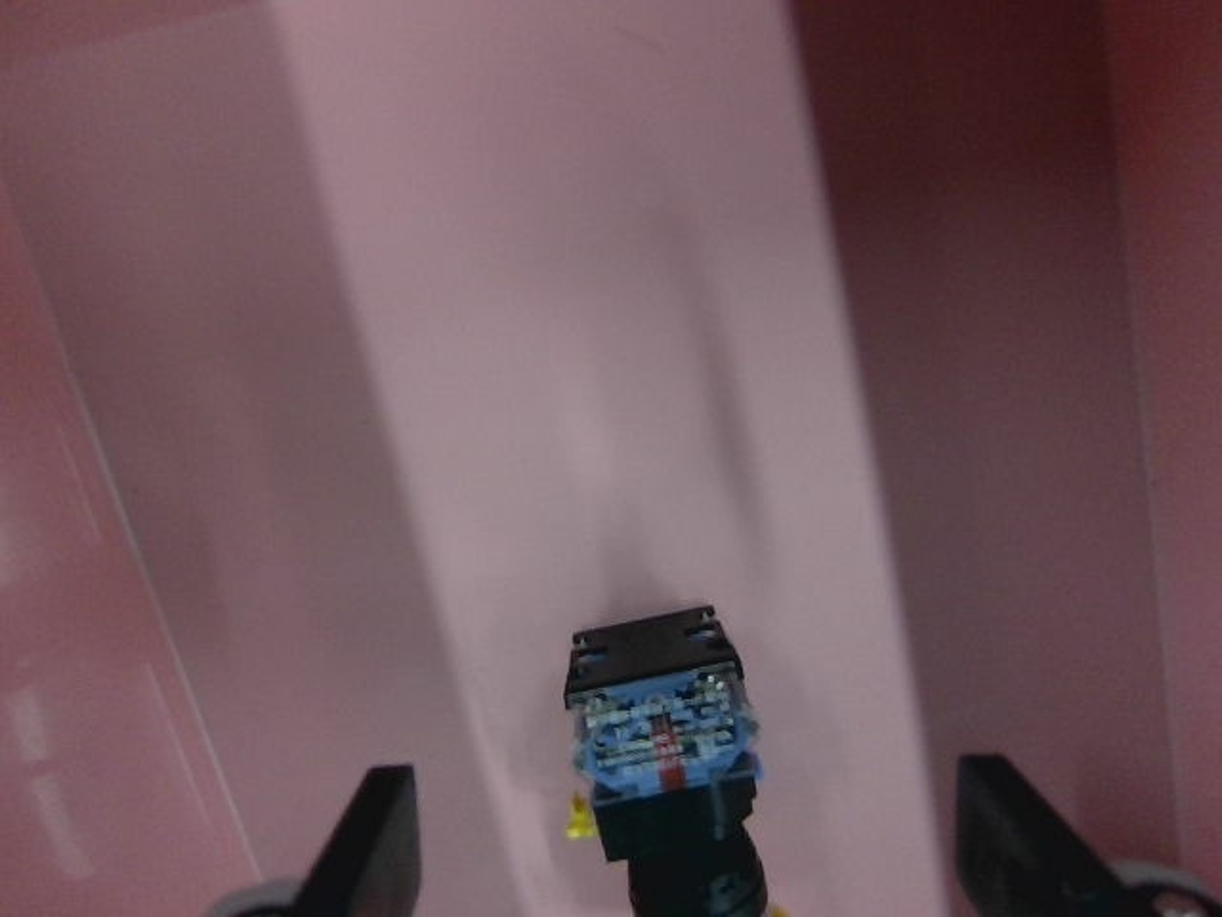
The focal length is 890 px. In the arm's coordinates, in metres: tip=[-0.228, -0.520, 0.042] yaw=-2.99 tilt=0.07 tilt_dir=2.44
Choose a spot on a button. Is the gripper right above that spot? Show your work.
Button: at (661, 755)
Spot straight below the gripper: (676, 760)
Offset right in the picture ≈ -0.003 m
Offset up in the picture ≈ 0.001 m
Picture right, in the arm's axes = (cos(yaw), sin(yaw)) = (cos(-2.99), sin(-2.99)) = (-0.989, -0.151)
Picture up, in the arm's axes = (-sin(yaw), cos(yaw)) = (0.151, -0.989)
Move = offset right · picture right + offset up · picture up = -0.003 · (-0.989, -0.151) + 0.001 · (0.151, -0.989) = (0.003, -0.001) m
New position = tip + move = (-0.228, -0.520) + (0.003, -0.001) = (-0.225, -0.521) m
Distance to move = √(0.003² + (-0.001)²) = 0.003 m
Lined up (within 0.02 m)? 0.003 < 0.02, so yes
